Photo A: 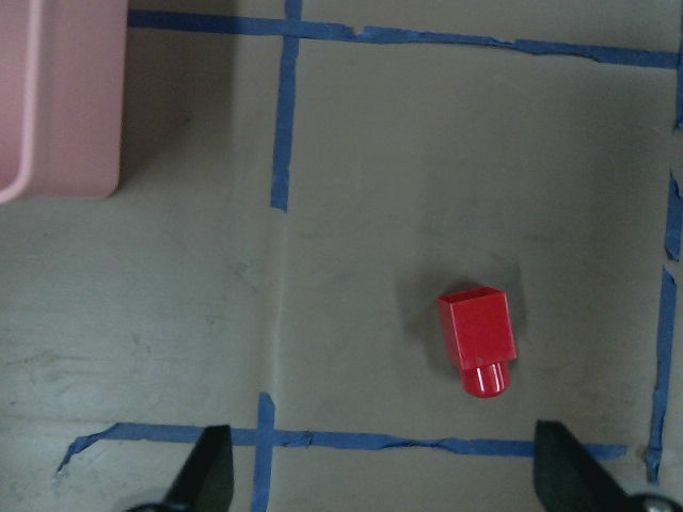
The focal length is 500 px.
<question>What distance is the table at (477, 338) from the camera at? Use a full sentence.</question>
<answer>The z-distance from the camera to the table at (477, 338) is 267 millimetres.</answer>
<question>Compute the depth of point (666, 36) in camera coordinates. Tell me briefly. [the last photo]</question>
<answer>The camera depth at point (666, 36) is 297 millimetres.</answer>
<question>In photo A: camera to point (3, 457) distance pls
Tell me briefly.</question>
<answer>The depth of point (3, 457) is 290 millimetres.</answer>
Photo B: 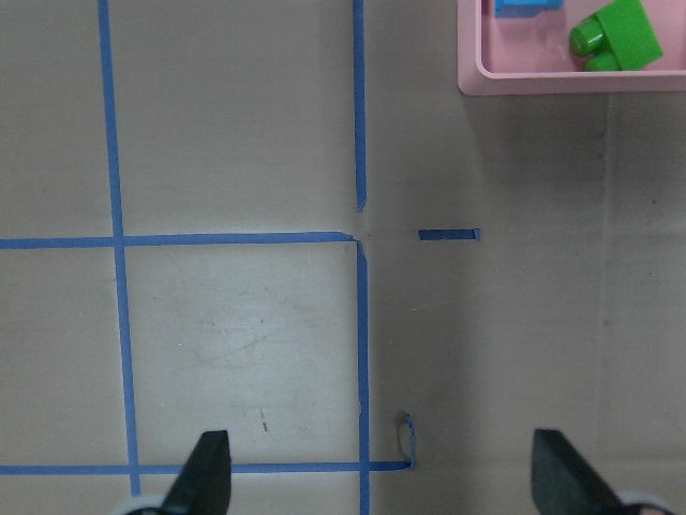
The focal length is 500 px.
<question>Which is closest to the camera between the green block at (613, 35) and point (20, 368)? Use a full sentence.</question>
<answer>In this photo, of the green block at (613, 35) and point (20, 368), the one closer to the camera is the green block at (613, 35).</answer>
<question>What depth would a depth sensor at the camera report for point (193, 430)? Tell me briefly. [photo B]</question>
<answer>The distance between the lens and point (193, 430) is 516 millimetres.</answer>
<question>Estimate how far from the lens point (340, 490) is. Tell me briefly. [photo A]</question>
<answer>The depth of point (340, 490) is 299 millimetres.</answer>
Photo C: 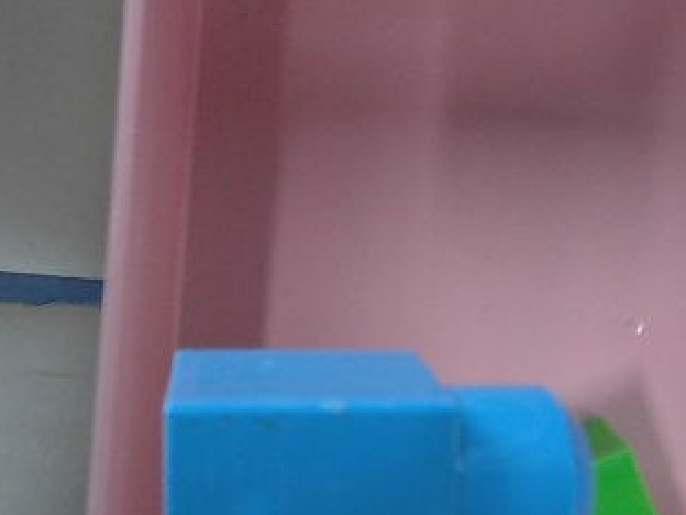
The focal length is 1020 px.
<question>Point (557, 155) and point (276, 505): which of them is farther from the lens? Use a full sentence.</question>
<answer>Between point (557, 155) and point (276, 505), the greater distance from the camera belongs to point (557, 155).</answer>
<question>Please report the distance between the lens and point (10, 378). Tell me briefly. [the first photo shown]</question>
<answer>Looking through the camera, point (10, 378) is about 289 millimetres away.</answer>
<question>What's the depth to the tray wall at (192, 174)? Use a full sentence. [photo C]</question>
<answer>The tray wall at (192, 174) is at a depth of 334 millimetres.</answer>
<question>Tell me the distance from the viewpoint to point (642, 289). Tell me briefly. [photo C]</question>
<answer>The camera's distance to point (642, 289) comes out to 351 millimetres.</answer>
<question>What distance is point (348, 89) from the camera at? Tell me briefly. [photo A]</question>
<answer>The z-distance from the camera to point (348, 89) is 291 millimetres.</answer>
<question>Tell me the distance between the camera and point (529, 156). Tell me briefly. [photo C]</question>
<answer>In camera coordinates, point (529, 156) has a depth of 343 millimetres.</answer>
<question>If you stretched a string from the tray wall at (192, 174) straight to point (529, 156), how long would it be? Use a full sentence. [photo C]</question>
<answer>A string stretched from the tray wall at (192, 174) to point (529, 156) would measure 112 millimetres.</answer>
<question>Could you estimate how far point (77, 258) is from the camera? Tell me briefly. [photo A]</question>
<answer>The distance between the lens and point (77, 258) is 288 millimetres.</answer>
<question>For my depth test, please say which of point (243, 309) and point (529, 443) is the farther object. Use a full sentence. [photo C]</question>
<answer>Of the pair point (243, 309) and point (529, 443), the one farther out is point (243, 309).</answer>
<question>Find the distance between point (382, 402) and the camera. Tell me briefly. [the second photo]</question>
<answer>The camera's distance to point (382, 402) comes out to 511 millimetres.</answer>
